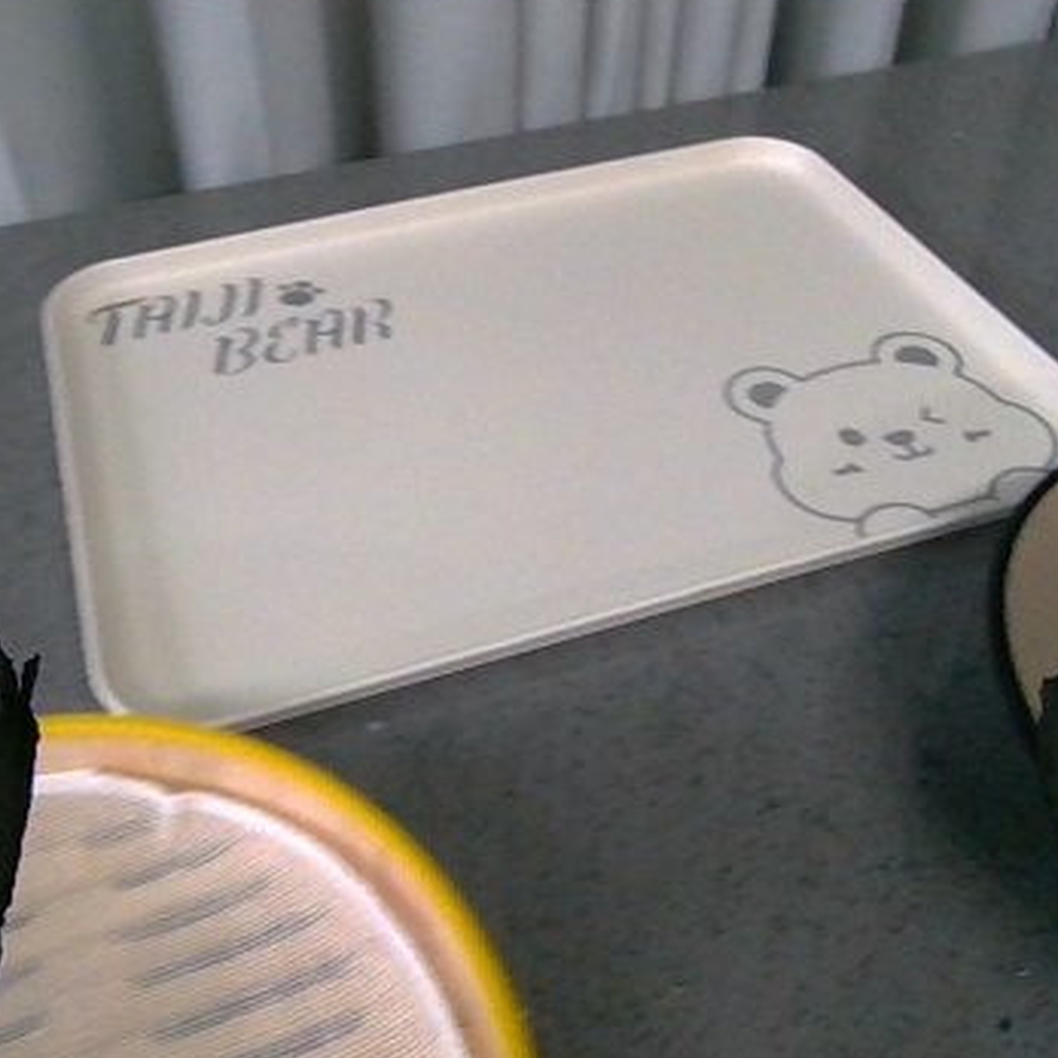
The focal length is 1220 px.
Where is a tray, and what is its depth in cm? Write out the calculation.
Pixel: (397, 443)
Edges: (67, 515), (1012, 326)
Size in pixels = √((1012 − 67)² + (515 − 326)²) = 964 px
True size ≈ 38.6 cm
Distance from the camera = focal length × true size / size in pixels = 1220 × 38.6 / 964 = 48.9 cm
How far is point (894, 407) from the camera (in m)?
0.484
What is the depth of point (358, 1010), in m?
0.283
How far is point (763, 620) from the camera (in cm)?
41.1
